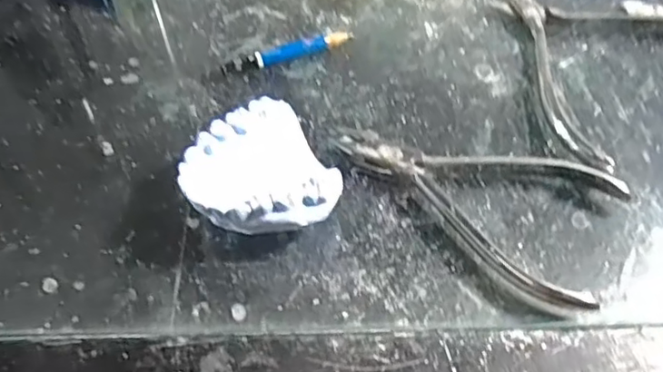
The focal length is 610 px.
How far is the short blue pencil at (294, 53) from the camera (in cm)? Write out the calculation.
Opposite edges: (220, 70), (352, 34)
Actual size parallel to the image plane ~ 6.8 cm
Size in the image = sqrt((352 - 220)**2 + (70 - 34)**2) = 137 px
Depth = focal length * actual size / size in the image = 610 * 6.8 / 137 = 30.3 cm
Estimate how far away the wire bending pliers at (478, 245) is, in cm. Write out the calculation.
Opposite edges: (339, 128), (598, 307)
Actual size parallel to the image plane ~ 13.3 cm
Size in the image = sqrt((598 - 339)**2 + (307 - 128)**2) = 315 px
Depth = focal length * actual size / size in the image = 610 * 13.3 / 315 = 25.8 cm
